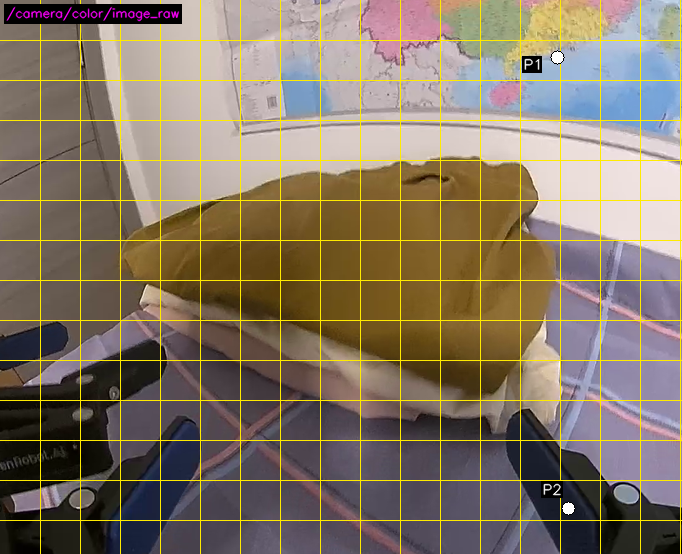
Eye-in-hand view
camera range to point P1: 272 millimeters
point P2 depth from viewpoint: 63 millimeters
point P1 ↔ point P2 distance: 366 millimeters
